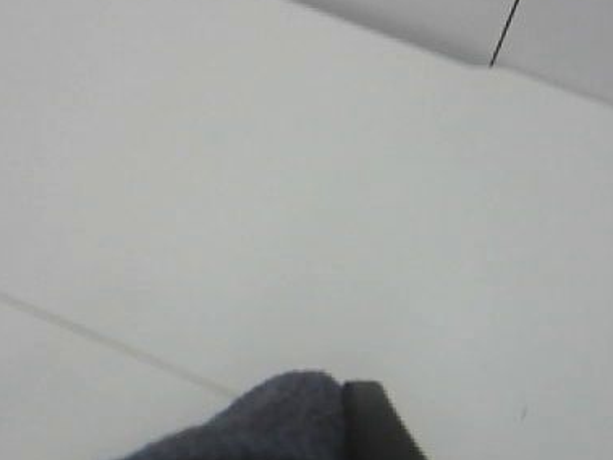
### What's farther from the viewpoint: the spot at pixel (345, 101) or the spot at pixel (219, 326)?
Given the spot at pixel (345, 101) and the spot at pixel (219, 326), the farther one from the lens is the spot at pixel (345, 101).

### Between the spot at pixel (550, 366) and the spot at pixel (345, 101), what's the distance? Use cm.
The segment joining the spot at pixel (550, 366) and the spot at pixel (345, 101) has a length of 37.2 cm.

### farther from camera: the spot at pixel (356, 316) or the spot at pixel (21, 12)?
As for the spot at pixel (356, 316) and the spot at pixel (21, 12), the farther away is the spot at pixel (21, 12).

### Is the spot at pixel (437, 161) nearer than 200 cm to the camera or not?
yep

### distance camera the spot at pixel (508, 138)
Use cm.
Measured from the camera, the spot at pixel (508, 138) is 89.0 cm away.

### the depth at the spot at pixel (550, 366)? Use cm.
As far as I can tell, the spot at pixel (550, 366) is 69.6 cm from the camera.

